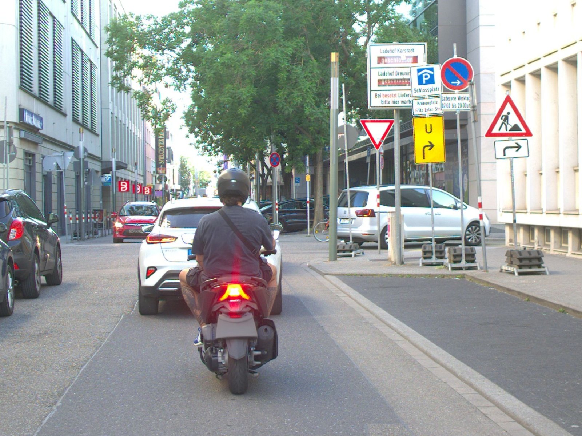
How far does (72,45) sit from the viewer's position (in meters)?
58.0

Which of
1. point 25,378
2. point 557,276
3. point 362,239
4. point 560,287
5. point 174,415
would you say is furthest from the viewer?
point 362,239

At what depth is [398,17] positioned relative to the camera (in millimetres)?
43194

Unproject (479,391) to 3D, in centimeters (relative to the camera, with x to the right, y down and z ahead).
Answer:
(150, 137, 994)

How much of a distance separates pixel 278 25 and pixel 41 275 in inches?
1038

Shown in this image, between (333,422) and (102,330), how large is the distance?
19.6 feet

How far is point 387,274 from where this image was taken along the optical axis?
2270cm

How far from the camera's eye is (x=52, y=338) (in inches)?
530

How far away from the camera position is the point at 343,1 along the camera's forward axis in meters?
43.4

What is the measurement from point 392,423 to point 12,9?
123 ft

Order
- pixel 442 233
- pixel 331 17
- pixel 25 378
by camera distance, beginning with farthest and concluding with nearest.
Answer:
pixel 331 17 → pixel 442 233 → pixel 25 378

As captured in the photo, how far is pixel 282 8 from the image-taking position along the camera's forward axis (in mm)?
42008

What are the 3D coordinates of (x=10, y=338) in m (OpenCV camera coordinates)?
(-3.04, 1.30, 13.44)

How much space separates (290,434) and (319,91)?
34722 mm

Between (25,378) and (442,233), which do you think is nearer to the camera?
(25,378)

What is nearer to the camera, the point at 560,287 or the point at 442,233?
the point at 560,287

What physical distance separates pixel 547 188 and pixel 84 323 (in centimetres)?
1462

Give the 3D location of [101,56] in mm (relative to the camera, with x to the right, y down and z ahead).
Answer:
(-10896, -9258, 71489)

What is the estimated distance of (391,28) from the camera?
4377cm

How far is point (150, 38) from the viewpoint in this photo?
4586 centimetres

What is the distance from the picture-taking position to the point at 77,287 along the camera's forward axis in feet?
68.3

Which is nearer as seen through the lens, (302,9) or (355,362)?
(355,362)

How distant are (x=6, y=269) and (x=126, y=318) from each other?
1639 mm
